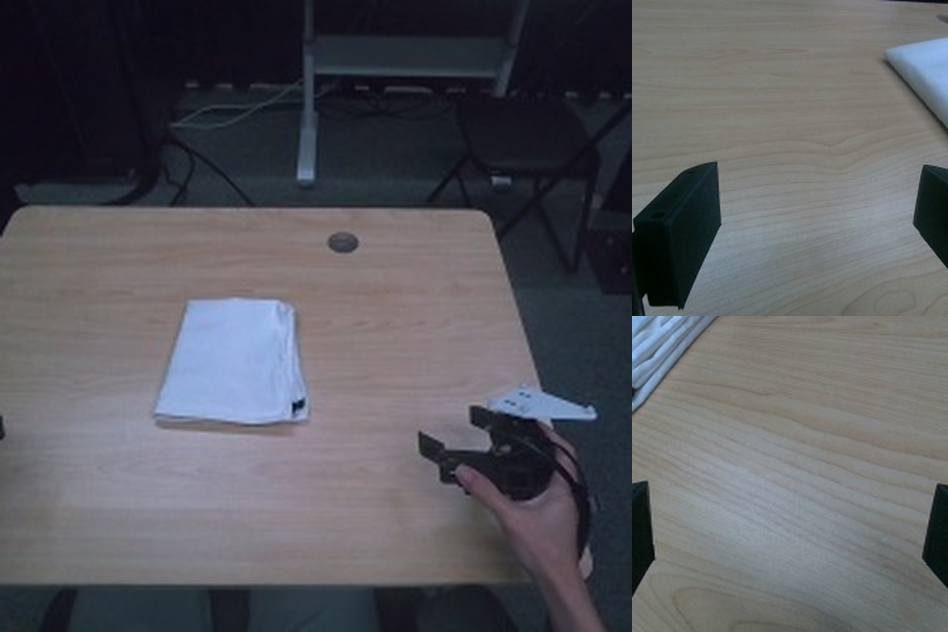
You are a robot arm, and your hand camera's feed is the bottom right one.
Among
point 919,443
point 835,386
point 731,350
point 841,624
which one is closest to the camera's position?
point 841,624

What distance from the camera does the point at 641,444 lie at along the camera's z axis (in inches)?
8.15

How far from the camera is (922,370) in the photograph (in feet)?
0.726

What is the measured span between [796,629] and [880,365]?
169mm

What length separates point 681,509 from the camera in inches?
6.83

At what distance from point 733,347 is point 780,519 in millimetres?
159

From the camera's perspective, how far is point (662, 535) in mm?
164

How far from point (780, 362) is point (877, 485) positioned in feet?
0.396

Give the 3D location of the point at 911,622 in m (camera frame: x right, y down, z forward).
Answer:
(0.044, 0.054, 0.131)

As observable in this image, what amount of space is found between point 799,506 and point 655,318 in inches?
7.81

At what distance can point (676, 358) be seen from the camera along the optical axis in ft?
0.851

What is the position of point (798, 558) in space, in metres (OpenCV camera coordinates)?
(0.003, 0.036, 0.151)

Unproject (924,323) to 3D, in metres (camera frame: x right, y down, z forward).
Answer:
(0.092, -0.104, 0.254)

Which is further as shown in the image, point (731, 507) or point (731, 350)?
point (731, 350)

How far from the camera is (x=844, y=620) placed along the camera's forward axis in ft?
0.438

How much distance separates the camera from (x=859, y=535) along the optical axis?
0.508 feet

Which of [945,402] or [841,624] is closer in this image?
[841,624]

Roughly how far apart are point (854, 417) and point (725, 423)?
7.6 cm

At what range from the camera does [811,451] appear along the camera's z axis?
18.9 cm

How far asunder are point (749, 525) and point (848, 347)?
0.150m

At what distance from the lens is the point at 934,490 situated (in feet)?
0.545

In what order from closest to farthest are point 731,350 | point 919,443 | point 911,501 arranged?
point 911,501 < point 919,443 < point 731,350

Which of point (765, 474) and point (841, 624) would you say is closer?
point (841, 624)
